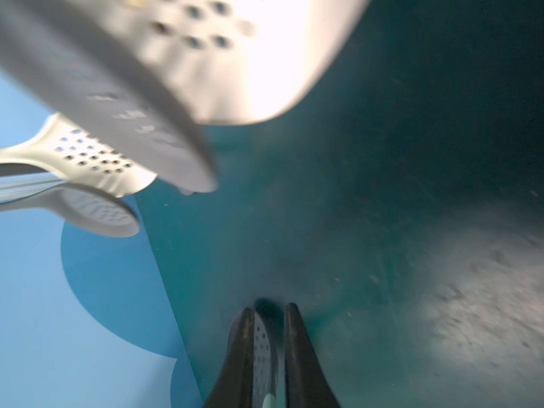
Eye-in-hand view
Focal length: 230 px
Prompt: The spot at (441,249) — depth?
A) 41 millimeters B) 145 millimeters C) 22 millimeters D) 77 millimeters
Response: B

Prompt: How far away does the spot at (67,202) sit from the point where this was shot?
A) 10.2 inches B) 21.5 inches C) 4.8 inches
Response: A

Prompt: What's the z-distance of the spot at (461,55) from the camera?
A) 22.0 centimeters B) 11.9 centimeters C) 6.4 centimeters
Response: B

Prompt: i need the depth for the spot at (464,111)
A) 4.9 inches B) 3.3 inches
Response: A

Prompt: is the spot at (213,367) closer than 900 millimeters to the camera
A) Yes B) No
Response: A

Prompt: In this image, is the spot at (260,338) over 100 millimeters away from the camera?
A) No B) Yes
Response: B

